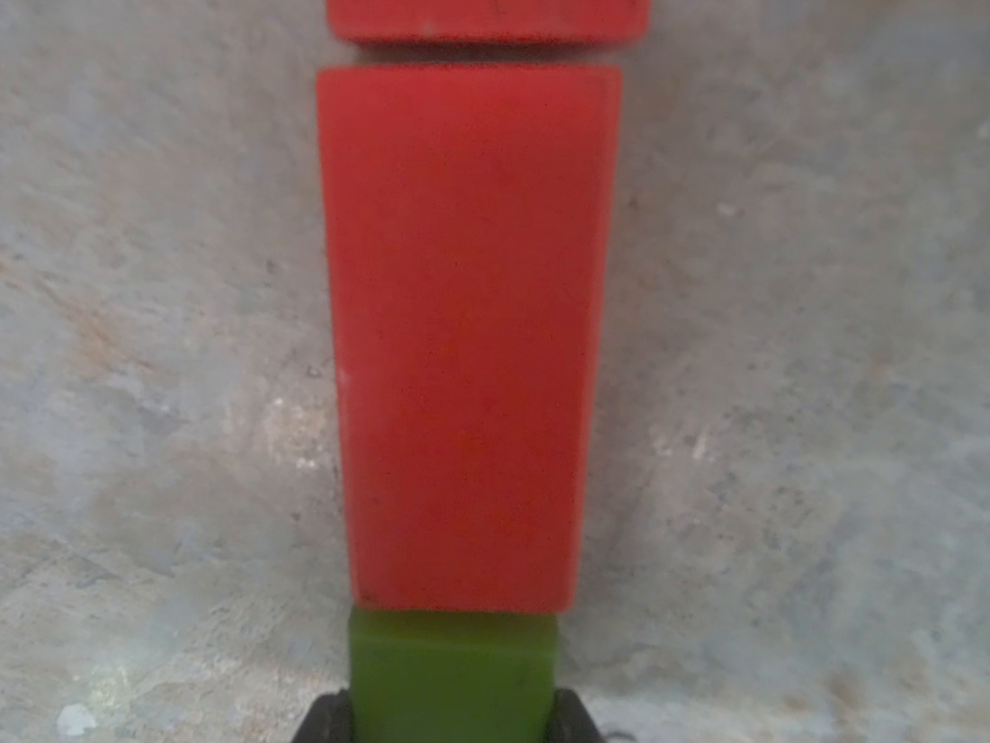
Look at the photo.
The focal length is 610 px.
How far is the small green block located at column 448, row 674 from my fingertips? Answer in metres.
0.014 m
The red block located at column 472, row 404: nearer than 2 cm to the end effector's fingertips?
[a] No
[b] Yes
a
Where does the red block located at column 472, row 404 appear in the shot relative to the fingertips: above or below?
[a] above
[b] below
a
